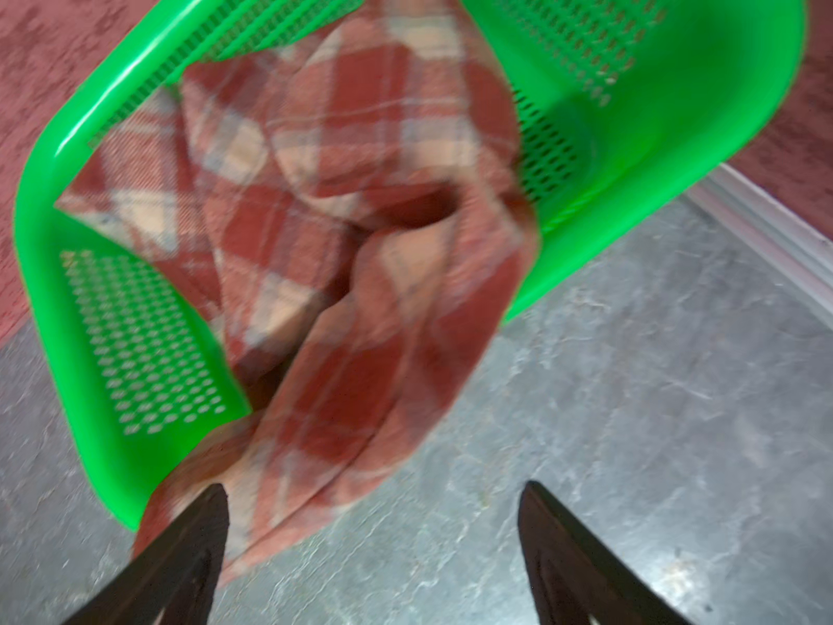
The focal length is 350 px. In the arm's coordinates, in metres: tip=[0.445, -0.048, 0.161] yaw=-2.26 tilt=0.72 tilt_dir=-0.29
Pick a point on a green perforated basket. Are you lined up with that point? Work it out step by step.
Green perforated basket: pixel (647, 83)
Going straight down, the gripper lands at: (388, 478)
Offset right in the picture ≈ 0.122 m
Offset up in the picture ≈ 0.172 m
Picture right, in the arm's axes = (cos(yaw), sin(yaw)) = (cos(-2.26), sin(-2.26)) = (-0.636, -0.772)
Picture up, in the arm's axes = (-sin(yaw), cos(yaw)) = (0.772, -0.636)
Move = offset right * picture right + offset up * picture up = 0.122 * (-0.636, -0.772) + 0.172 * (0.772, -0.636) = (0.055, -0.204) m
New position = tip + move = (0.445, -0.048) + (0.055, -0.204) = (0.500, -0.252) m
Length of the move = sqrt(0.055^2 + (-0.204)^2) = 0.211 m
Lined up (within 0.02 m)? 0.211 >= 0.02, so no
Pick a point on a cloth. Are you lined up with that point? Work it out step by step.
Cloth: pixel (317, 194)
Going straight down, the gripper lands at: (388, 478)
Offset right in the picture ≈ -0.049 m
Offset up in the picture ≈ 0.124 m
Picture right, in the arm's axes = (cos(yaw), sin(yaw)) = (cos(-2.26), sin(-2.26)) = (-0.636, -0.772)
Picture up, in the arm's axes = (-sin(yaw), cos(yaw)) = (0.772, -0.636)
Move = offset right * picture right + offset up * picture up = -0.049 * (-0.636, -0.772) + 0.124 * (0.772, -0.636) = (0.127, -0.041) m
New position = tip + move = (0.445, -0.048) + (0.127, -0.041) = (0.572, -0.089) m
Length of the move = sqrt(0.127^2 + (-0.041)^2) = 0.133 m
Lined up (within 0.02 m)? 0.133 >= 0.02, so no
